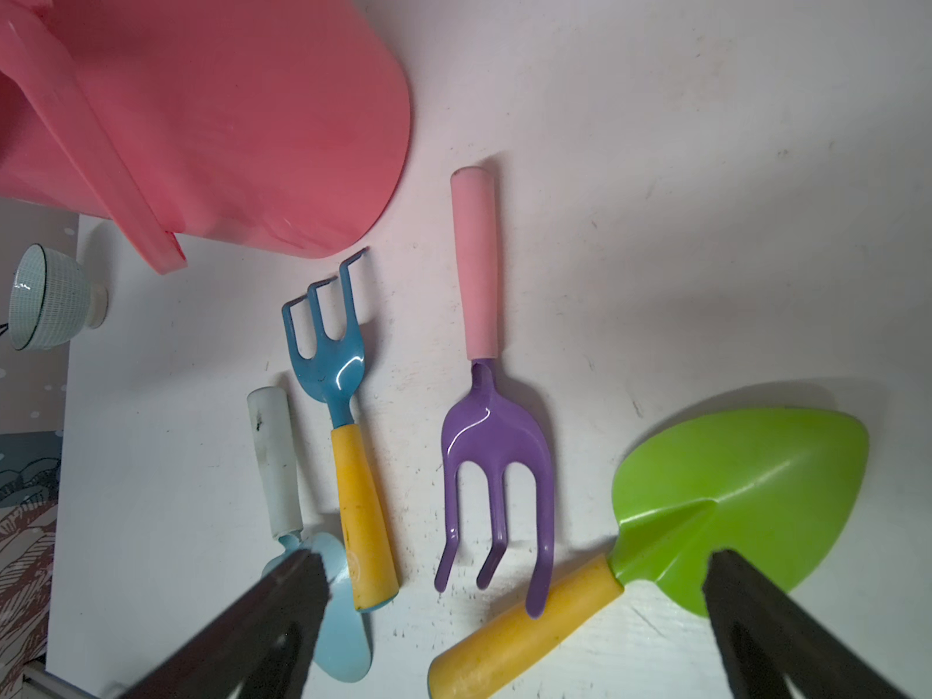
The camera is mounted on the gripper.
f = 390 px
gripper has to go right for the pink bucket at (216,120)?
No
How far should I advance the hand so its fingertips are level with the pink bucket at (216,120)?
Around 12.9 centimetres
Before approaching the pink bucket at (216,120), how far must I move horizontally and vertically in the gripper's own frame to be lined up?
13.1 centimetres to the left; 9.3 centimetres up
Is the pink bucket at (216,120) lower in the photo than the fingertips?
No
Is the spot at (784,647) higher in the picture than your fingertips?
No
